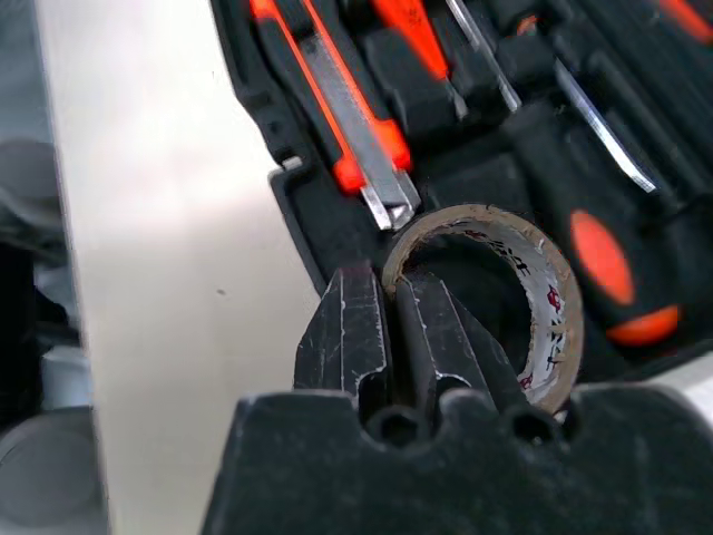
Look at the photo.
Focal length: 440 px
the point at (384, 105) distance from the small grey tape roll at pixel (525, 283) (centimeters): 8.6
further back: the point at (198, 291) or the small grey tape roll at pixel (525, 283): point at (198, 291)
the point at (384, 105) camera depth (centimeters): 17.3
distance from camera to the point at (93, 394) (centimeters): 16.5
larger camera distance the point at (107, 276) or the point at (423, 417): point at (107, 276)
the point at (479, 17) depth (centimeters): 18.5
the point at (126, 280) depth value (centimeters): 17.9
